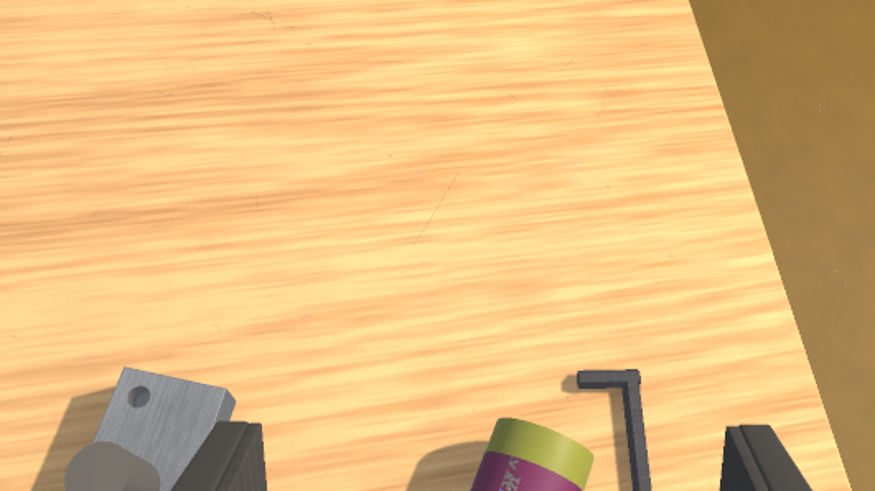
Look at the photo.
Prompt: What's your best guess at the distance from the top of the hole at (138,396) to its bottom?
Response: 1.2 cm.

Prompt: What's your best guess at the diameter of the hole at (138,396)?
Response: 0.9 cm.

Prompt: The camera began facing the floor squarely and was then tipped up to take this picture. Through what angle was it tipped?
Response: 23°.

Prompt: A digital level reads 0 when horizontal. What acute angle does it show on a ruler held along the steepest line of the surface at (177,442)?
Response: 0°.

